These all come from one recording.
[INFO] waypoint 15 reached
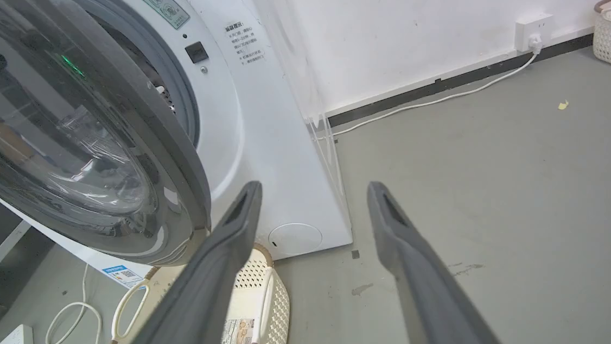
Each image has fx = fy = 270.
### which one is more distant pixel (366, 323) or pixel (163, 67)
pixel (366, 323)

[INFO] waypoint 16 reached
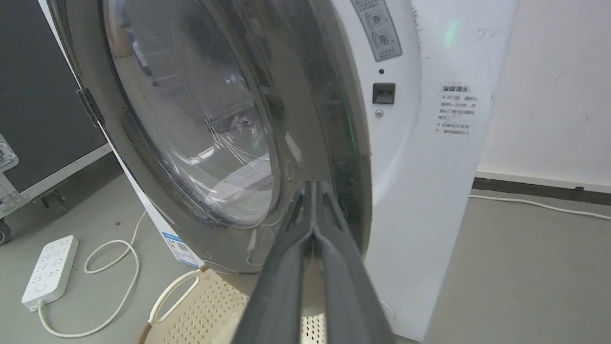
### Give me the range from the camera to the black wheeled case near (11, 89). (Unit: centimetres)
77.7

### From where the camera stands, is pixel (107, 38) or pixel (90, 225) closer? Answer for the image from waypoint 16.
pixel (107, 38)

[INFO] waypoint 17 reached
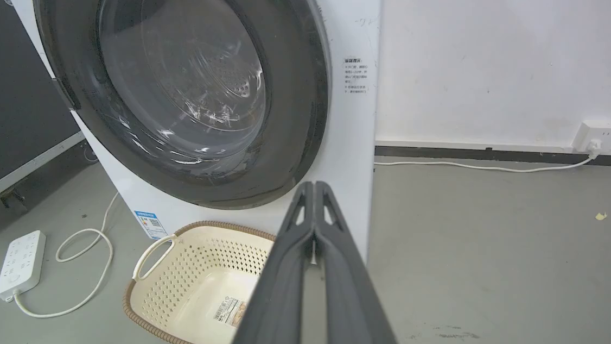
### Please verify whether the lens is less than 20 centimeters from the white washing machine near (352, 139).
No

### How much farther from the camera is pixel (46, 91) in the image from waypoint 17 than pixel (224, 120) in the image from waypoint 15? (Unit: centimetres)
58.5

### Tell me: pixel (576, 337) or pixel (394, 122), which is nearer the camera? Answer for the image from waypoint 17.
pixel (576, 337)

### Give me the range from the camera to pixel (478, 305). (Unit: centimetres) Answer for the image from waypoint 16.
54.6

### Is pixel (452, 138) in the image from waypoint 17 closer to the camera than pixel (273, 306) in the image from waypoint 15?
No

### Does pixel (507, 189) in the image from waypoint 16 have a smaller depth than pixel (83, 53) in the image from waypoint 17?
No

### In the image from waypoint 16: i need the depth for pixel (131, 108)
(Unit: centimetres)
39.1

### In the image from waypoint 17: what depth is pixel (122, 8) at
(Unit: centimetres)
39.6

